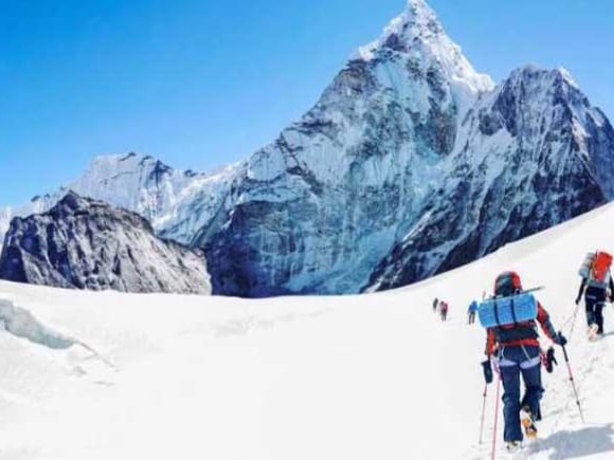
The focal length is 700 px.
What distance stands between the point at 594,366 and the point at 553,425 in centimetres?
265

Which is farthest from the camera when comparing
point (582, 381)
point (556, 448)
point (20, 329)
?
point (20, 329)

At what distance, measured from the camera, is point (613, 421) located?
9.75m

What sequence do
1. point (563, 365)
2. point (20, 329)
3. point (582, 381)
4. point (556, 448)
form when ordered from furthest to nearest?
point (20, 329)
point (563, 365)
point (582, 381)
point (556, 448)

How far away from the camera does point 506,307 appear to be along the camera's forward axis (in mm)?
10813

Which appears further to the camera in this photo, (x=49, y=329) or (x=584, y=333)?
(x=49, y=329)

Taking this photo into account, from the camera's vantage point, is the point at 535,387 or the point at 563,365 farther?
the point at 563,365

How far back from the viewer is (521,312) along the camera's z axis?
10.7 metres

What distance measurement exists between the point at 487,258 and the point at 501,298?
5516 cm

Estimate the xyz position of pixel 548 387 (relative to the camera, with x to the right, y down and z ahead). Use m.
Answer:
(5.03, 3.28, 14.54)

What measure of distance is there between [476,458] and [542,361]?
199cm

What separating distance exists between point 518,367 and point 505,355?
26 centimetres

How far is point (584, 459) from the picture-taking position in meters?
8.71

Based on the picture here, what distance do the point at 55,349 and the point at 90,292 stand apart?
12.8 m

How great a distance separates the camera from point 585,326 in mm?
18997

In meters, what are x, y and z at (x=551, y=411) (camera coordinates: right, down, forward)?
(4.36, 3.25, 12.48)

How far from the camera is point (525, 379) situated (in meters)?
10.9

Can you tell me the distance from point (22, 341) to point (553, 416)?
22.8 metres

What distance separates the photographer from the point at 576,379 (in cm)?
1332

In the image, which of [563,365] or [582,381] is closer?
[582,381]

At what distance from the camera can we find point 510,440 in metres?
10.5

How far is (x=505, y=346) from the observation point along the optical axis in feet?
35.8

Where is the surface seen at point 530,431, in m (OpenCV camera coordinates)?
(3.32, 3.00, 10.37)
